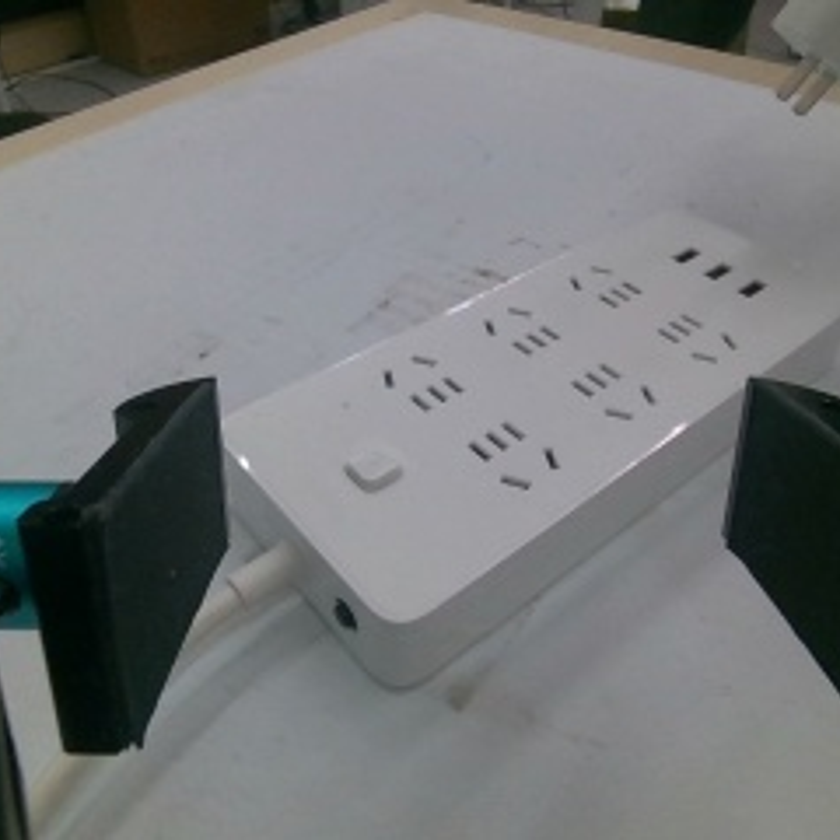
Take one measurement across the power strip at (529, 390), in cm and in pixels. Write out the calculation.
True span ≈ 9.0 cm
Edges: (465, 305), (629, 523)
Apparent span = √((629 − 465)² + (523 − 305)²) = 273 px
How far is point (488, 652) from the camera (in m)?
0.196
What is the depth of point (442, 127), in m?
0.449
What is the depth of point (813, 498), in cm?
8.9
